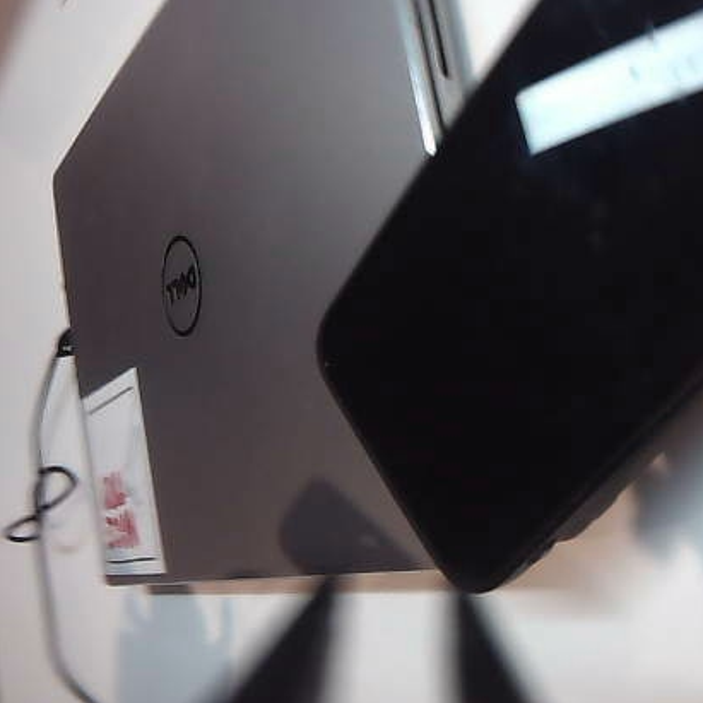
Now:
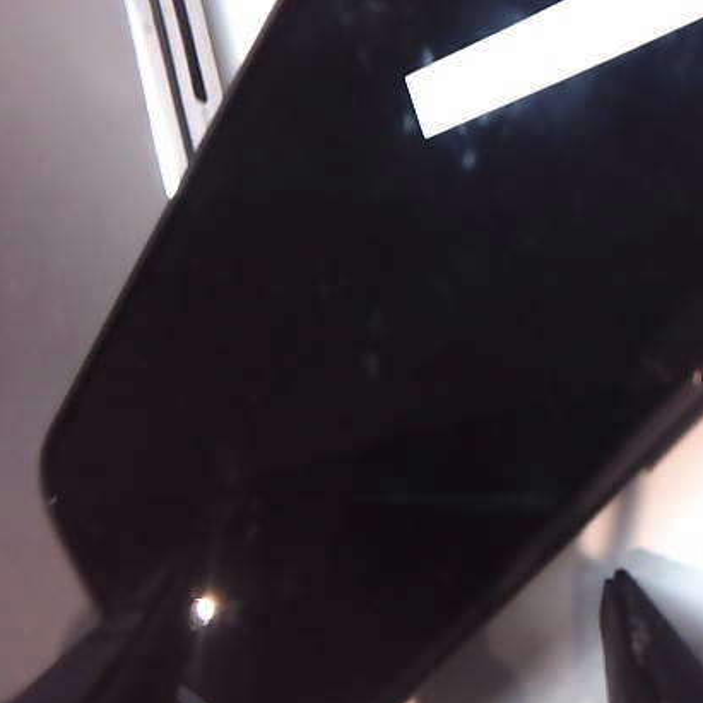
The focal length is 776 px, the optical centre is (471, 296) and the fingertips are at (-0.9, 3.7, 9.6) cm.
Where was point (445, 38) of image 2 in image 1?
[663, 12]
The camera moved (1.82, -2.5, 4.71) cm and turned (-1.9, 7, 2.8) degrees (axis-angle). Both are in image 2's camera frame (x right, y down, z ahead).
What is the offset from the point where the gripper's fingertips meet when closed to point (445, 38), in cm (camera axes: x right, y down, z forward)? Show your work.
Match in image 1: (663, 12)
Lens distortion: small
With the camera's turn undone = (663, 12) rotated by (1.9, -7, -2.8) degrees = (552, -18)
Disparity in x = 552 - 445 = 107 px
Pixels from centre = 552 - 471 = 81 px
Depth = (focal length × move right - pixels from centre × move ahead) / disparity = (776 × 1.82 - 81 × 4.71) / 107 = (1412.32 - 381.51) / 107 = 1030.81 / 107 = 9.6 cm
Right of the camera = (x - centre x) × depth / focal length = (445 - 471) × 9.6 / 776 = -0.3 cm
Down from the camera = (y - centre y) × depth / focal length = (38 - 296) × 9.6 / 776 = -3.2 cm
Offset = (right, down, depth) - fingertips = (-0.3, -3.2, 9.6) - (-0.9, 3.7, 9.6) = (0.6, -6.9, 0.0) cm
Between the fingers? no
